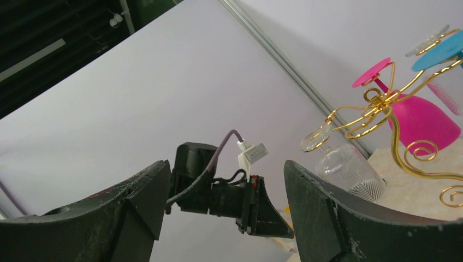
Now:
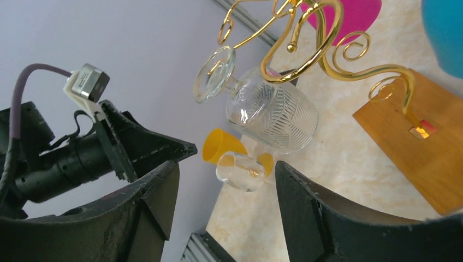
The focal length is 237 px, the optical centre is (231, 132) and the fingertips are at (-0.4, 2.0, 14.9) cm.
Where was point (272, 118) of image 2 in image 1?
[346, 176]
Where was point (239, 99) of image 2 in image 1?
[327, 157]
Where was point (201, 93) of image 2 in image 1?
[304, 145]
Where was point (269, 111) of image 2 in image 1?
[344, 171]
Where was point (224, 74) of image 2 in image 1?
[320, 138]
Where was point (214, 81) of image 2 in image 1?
[313, 141]
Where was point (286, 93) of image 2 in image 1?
[360, 163]
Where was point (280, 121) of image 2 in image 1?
[352, 181]
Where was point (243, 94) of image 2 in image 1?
[330, 156]
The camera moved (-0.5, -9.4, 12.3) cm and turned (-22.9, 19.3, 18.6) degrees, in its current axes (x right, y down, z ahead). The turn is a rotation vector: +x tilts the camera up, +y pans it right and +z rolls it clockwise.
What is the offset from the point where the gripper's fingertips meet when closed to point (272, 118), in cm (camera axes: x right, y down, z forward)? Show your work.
In image 1: (346, 176)
Lens distortion: small
With the camera's turn undone = (346, 176) rotated by (22.9, -19.3, -18.6) degrees = (253, 57)
Disparity in y = 57 − 118 = -61 px
Pixels from centre = 57 − 132 = -75 px
Depth = (focal length × move down − pixels from centre × move ahead) / disparity = (237 × (-9.4) − (-75) × 12.3) / (-61) = (-2227.8 − (-922.5)) / (-61) = -1305.3 / (-61) = 21.4 cm
Right of the camera = (x − centre x) × depth / focal length = (272 − 231) × 21.4 / 237 = 3.7 cm
Down from the camera = (y − centre y) × depth / focal length = (118 − 132) × 21.4 / 237 = -1.3 cm
From the fingertips = (right, down, depth) − fingertips = (3.7, -1.3, 21.4) − (-0.4, 2.0, 14.9) = (4.1, -3.3, 6.5) cm
Between the fingers? no
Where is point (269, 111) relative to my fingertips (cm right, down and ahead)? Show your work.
In image 1: (344, 171)
Lens distortion: small
With the camera's turn undone = (344, 171) rotated by (22.9, -19.3, -18.6) degrees = (250, 53)
Disparity in y = 53 − 111 = -58 px
Pixels from centre = 53 − 132 = -79 px
Depth = (focal length × move down − pixels from centre × move ahead) / disparity = (237 × (-9.4) − (-79) × 12.3) / (-58) = (-2227.8 − (-971.7)) / (-58) = -1256.1 / (-58) = 21.7 cm
Right of the camera = (x − centre x) × depth / focal length = (269 − 231) × 21.7 / 237 = 3.5 cm
Down from the camera = (y − centre y) × depth / focal length = (111 − 132) × 21.7 / 237 = -1.9 cm
From the fingertips = (right, down, depth) − fingertips = (3.5, -1.9, 21.7) − (-0.4, 2.0, 14.9) = (3.9, -3.9, 6.8) cm
Between the fingers? no
